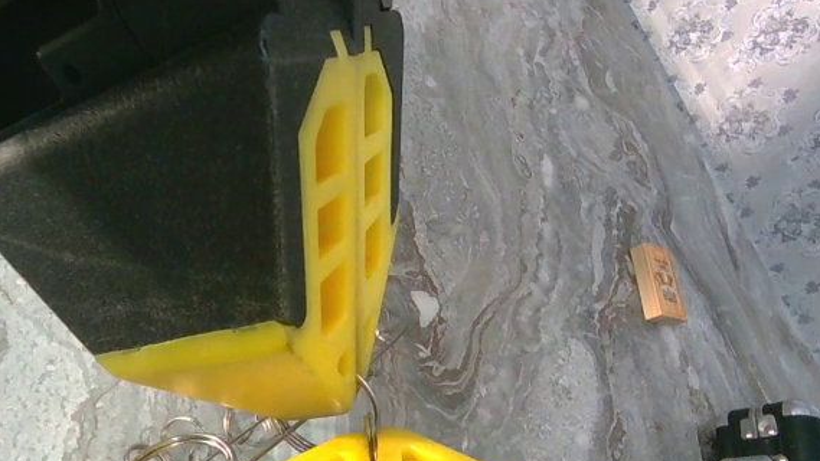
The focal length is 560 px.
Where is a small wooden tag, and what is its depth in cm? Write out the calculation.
Pixel: (654, 268)
Opposite edges: (647, 244), (667, 321)
Size in pixels = √((667 − 647)² + (321 − 244)²) = 80 px
Real size ≈ 6.1 cm
Depth = focal length × real size / size in pixels = 560 × 6.1 / 80 = 42.7 cm
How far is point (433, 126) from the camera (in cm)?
39.3
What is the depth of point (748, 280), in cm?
51.0
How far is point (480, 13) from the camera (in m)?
0.485
